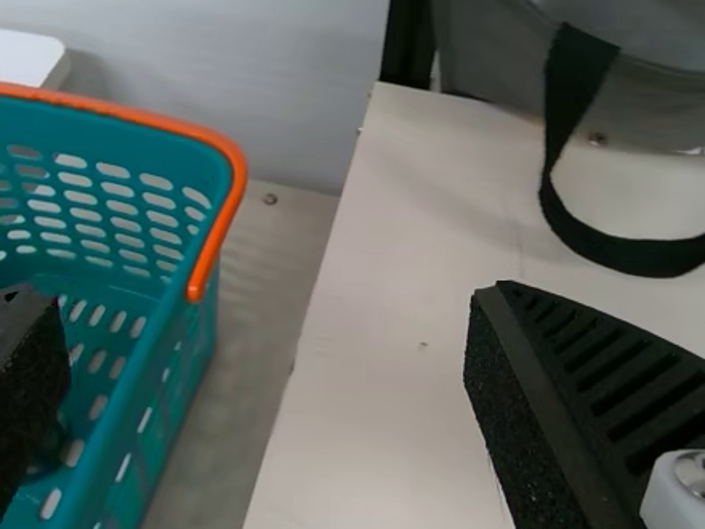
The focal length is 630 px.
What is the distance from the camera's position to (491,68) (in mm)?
419

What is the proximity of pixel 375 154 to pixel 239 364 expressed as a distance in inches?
7.88

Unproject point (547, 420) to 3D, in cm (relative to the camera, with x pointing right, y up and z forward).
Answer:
(2.6, -2.1, 8.7)

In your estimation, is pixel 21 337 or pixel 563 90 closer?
pixel 21 337

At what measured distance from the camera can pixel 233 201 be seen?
331mm

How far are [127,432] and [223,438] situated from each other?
7.57 inches

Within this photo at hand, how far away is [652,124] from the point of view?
395 mm

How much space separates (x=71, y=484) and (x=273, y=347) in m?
0.276

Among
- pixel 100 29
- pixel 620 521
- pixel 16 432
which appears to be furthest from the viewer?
pixel 100 29

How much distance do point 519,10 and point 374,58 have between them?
41.3cm

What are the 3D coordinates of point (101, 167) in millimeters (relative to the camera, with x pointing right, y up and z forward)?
(-177, 68, 426)

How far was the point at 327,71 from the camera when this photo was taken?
706 mm

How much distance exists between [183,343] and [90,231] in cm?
17.4

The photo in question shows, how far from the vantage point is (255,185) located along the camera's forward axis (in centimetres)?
61.1

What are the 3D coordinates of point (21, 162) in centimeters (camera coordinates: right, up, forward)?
(-24.2, 7.4, 43.7)

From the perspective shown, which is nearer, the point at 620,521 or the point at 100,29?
the point at 620,521

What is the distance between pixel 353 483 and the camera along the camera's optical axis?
0.319 metres

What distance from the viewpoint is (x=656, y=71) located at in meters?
0.270

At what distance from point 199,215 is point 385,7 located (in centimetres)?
33.1

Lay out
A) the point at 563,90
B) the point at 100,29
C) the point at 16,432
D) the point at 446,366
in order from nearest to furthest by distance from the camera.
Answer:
the point at 16,432 → the point at 563,90 → the point at 446,366 → the point at 100,29

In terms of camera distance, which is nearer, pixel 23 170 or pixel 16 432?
pixel 16 432

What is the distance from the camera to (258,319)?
526 mm

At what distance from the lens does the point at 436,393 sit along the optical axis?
1.149 feet
